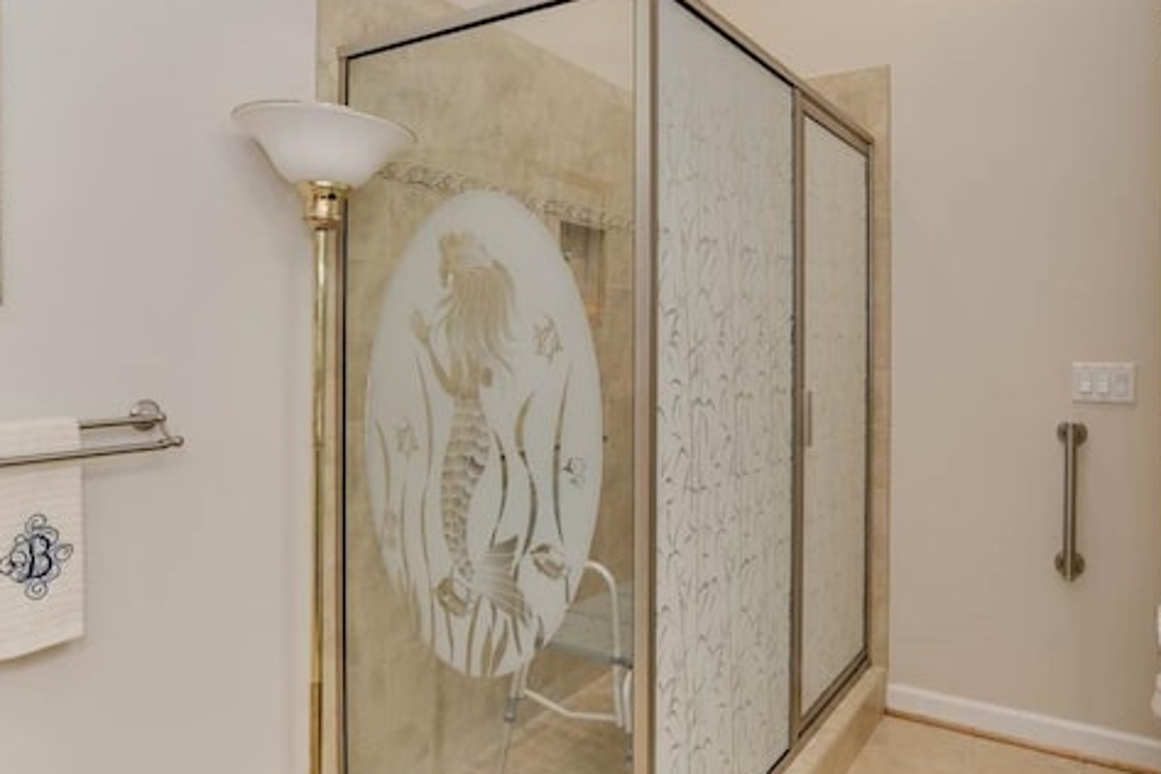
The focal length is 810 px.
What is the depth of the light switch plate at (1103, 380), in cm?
238.5
